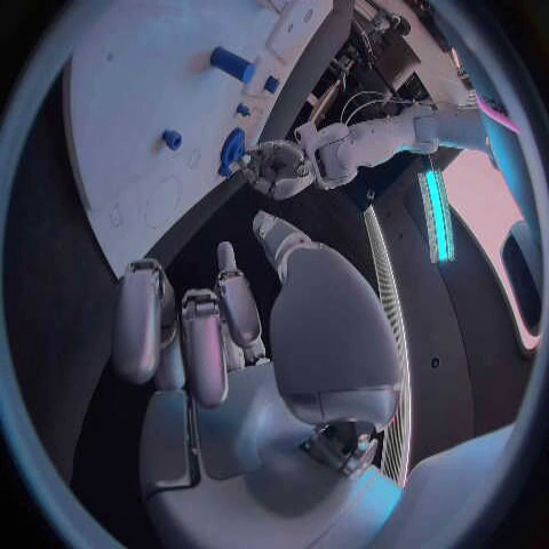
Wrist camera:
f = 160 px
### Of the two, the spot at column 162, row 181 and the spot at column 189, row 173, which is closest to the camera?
The spot at column 162, row 181.

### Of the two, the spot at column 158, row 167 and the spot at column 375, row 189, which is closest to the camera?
The spot at column 158, row 167.

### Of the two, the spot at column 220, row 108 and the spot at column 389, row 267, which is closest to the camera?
The spot at column 220, row 108.

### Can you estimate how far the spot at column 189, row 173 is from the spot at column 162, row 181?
2.1 in.

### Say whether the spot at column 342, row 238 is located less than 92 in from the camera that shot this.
Yes.

